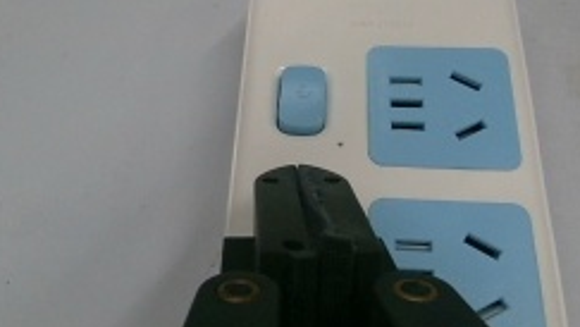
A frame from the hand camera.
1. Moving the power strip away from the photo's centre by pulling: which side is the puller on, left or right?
right
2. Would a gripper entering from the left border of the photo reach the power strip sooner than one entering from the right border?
no
